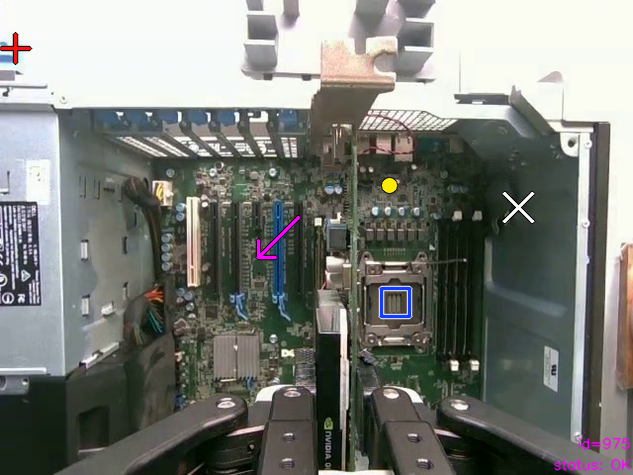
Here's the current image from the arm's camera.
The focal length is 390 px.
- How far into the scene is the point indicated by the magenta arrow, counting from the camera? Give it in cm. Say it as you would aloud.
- Thirty-nine centimetres.
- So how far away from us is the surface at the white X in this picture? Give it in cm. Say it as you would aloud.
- Thirty-three centimetres.
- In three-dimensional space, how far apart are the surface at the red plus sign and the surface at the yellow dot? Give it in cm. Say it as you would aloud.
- Thirty-one centimetres.
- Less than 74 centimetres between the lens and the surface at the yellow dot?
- Yep.
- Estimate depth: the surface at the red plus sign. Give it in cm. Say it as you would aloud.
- Twenty-four centimetres.
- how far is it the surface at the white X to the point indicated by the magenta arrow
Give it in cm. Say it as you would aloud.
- Twenty-four centimetres.
